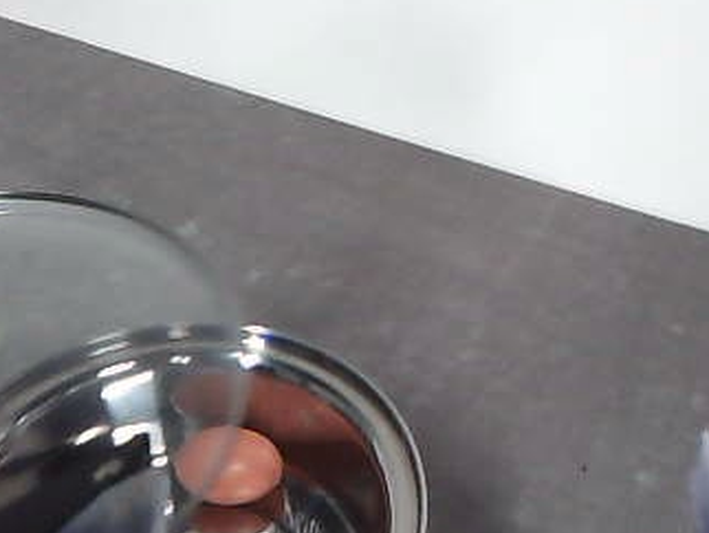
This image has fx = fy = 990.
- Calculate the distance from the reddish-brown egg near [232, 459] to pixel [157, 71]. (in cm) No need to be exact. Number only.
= 55
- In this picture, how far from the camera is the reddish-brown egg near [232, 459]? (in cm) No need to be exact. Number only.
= 56
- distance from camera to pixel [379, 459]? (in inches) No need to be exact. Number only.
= 19
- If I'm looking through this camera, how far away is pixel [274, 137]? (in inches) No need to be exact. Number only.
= 36
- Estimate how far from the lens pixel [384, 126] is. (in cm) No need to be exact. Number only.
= 93
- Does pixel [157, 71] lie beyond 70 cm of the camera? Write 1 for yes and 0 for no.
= 1
